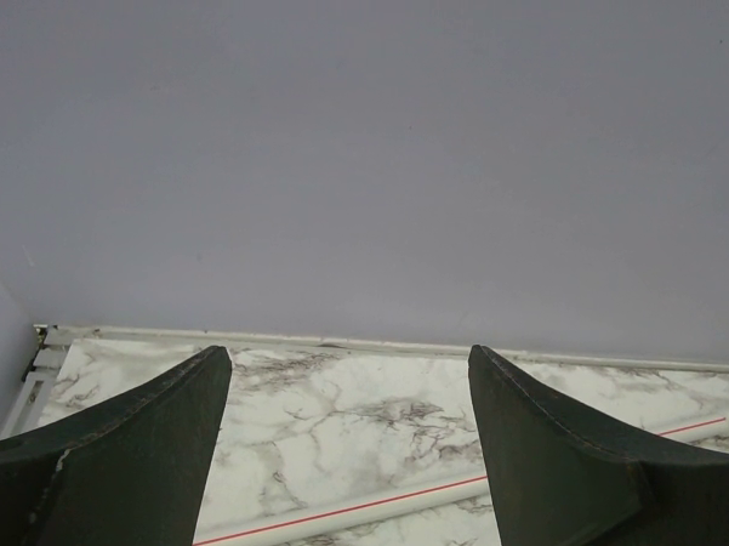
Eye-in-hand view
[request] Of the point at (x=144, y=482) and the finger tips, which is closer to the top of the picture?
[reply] The finger tips.
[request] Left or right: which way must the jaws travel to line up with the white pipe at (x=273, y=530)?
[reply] Left.
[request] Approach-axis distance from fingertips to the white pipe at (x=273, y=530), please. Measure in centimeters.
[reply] 3.5 centimeters.
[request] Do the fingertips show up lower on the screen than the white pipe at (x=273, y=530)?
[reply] No.
